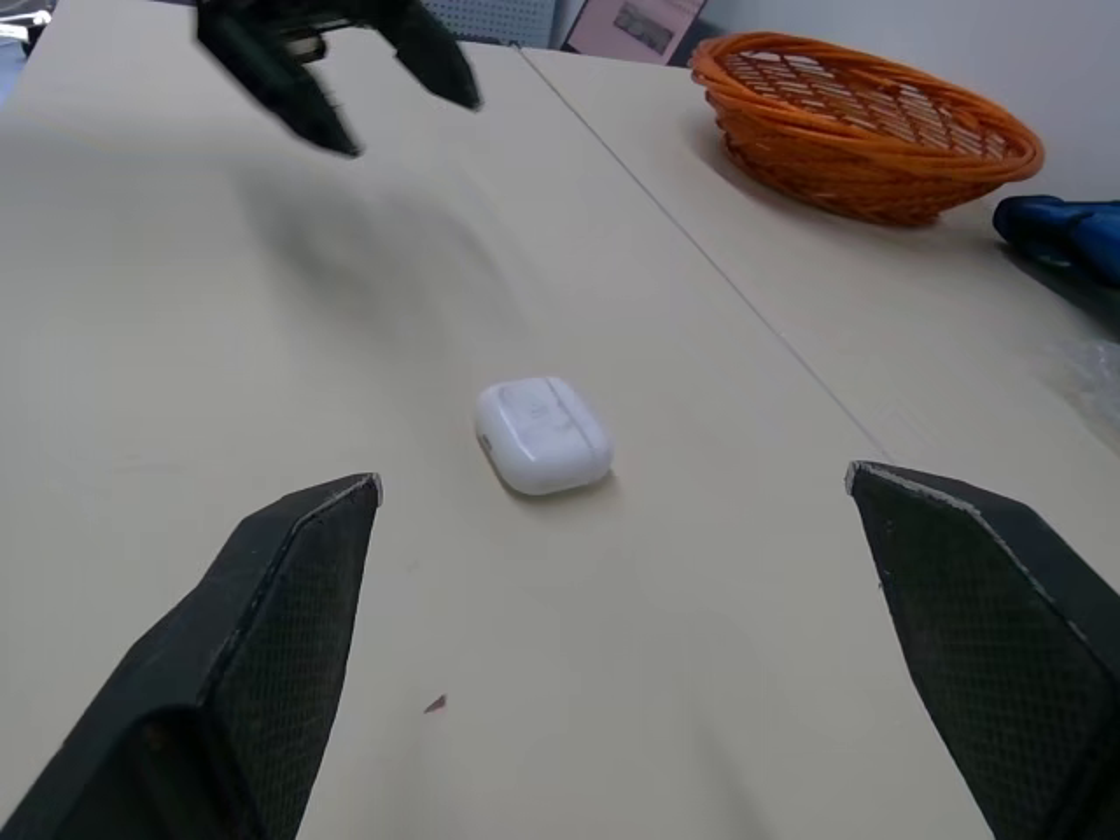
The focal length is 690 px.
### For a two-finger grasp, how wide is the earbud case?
4.4 cm wide.

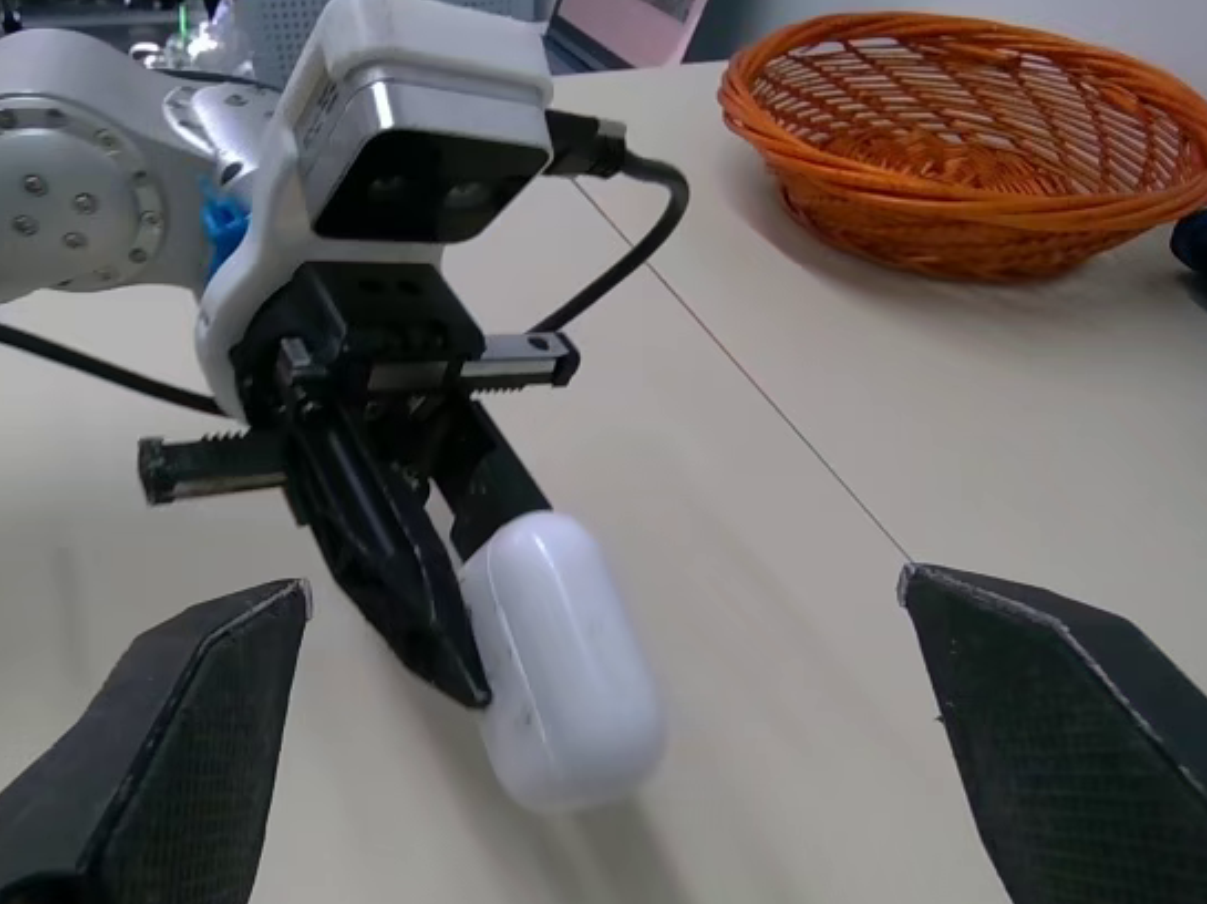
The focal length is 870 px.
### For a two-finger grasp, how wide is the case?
2.7 cm wide.

